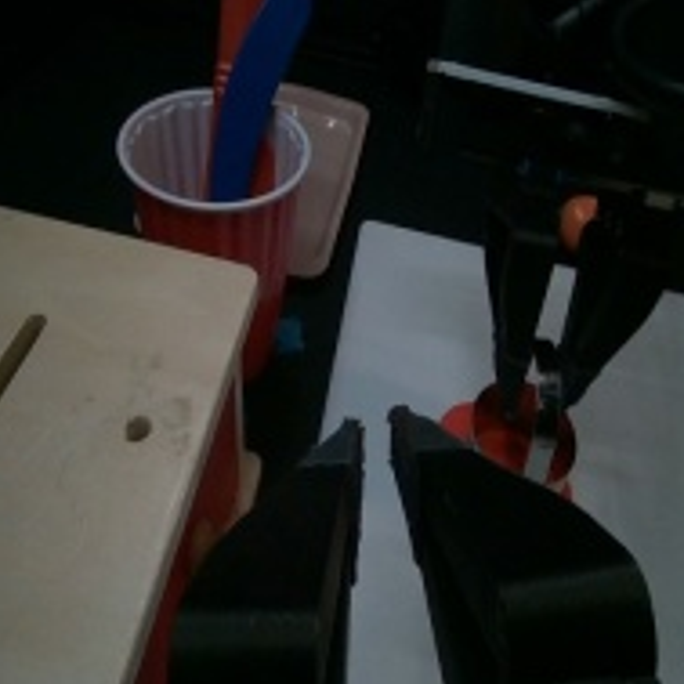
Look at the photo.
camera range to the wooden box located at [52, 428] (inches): 6.8
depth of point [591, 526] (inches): 3.2
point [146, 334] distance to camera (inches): 7.8
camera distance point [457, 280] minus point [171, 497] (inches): 9.9
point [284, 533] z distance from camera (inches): 3.5
